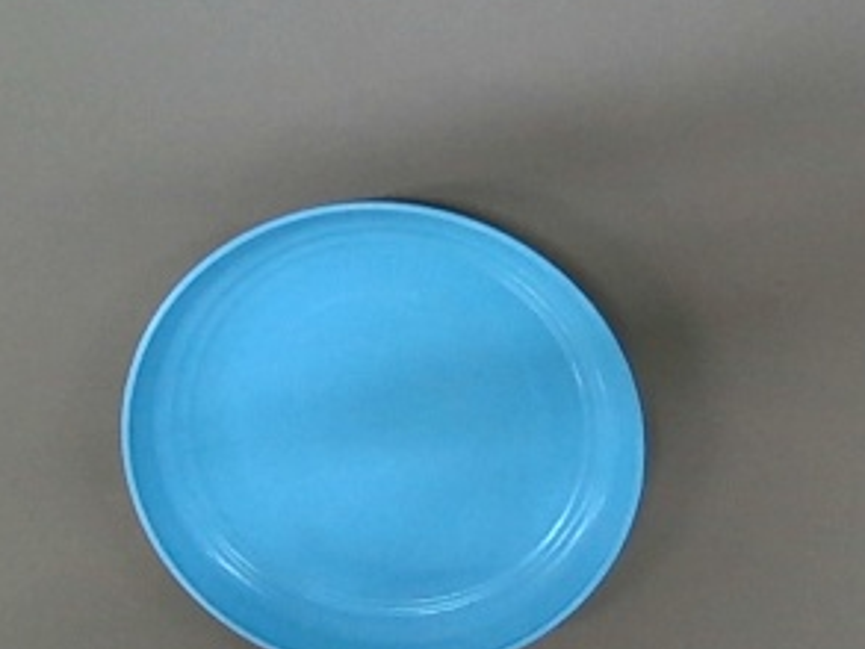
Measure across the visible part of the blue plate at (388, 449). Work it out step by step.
Physical span ≈ 19.5 cm
Edge pixels: (125, 441), (642, 441)
Span in the image = 642 − 125 = 517 px
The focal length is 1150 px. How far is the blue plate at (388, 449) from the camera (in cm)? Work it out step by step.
Depth = focal length × physical span ÷ span in the image = 1150 × 19.5 ÷ 517 = 43.4 cm
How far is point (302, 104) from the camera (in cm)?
41.1
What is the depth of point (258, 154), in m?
0.42
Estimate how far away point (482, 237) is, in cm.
40.8
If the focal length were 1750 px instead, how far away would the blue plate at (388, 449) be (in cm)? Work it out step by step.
Depth = focal length × physical span ÷ span in the image = 1750 × 19.5 ÷ 517 = 66.0 cm
